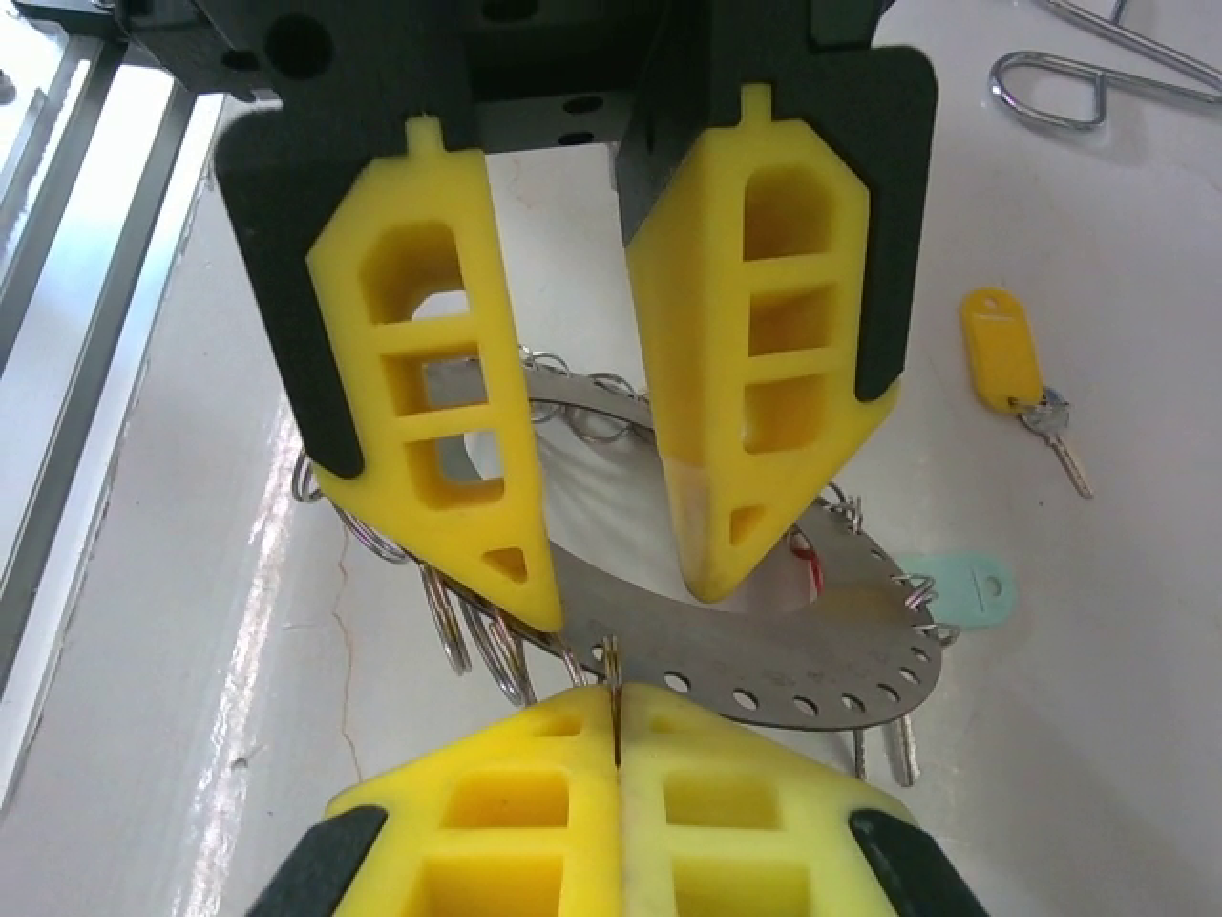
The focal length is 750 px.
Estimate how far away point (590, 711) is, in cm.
8.3
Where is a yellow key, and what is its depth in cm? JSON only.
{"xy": [1003, 358], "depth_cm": 24.6}
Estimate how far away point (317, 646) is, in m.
0.202
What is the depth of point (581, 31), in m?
0.090
